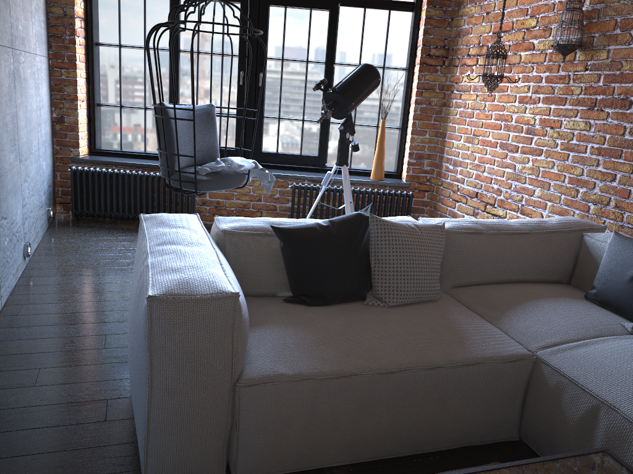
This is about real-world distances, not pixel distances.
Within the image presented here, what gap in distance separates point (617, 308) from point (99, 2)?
41922 mm

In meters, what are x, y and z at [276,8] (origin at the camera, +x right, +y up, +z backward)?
(-2.93, 16.80, -39.71)

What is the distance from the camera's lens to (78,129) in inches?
188

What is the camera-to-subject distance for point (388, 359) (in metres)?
1.87

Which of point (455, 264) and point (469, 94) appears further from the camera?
point (469, 94)

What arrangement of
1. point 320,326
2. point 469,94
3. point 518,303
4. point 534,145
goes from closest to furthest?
1. point 320,326
2. point 518,303
3. point 534,145
4. point 469,94

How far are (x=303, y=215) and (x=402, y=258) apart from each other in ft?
8.28

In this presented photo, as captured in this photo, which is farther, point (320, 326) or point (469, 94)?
point (469, 94)

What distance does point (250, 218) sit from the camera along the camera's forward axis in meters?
2.45

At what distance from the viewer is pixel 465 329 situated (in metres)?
2.12

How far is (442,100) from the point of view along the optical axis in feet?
15.5

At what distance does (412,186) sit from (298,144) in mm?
38114

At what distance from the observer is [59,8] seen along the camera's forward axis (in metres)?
4.52

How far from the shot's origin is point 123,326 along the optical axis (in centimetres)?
280

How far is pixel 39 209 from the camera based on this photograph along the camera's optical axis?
13.4ft

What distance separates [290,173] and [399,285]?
110 inches

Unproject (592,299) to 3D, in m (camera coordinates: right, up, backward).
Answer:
(1.25, -0.27, -2.48)

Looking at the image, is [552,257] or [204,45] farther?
[204,45]

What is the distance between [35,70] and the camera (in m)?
3.94

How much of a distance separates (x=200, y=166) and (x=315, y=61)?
6.56 feet

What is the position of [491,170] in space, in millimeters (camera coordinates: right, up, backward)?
(1307, 527, -4088)

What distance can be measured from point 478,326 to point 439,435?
18.2 inches

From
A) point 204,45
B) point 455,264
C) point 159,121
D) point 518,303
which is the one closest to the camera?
point 518,303
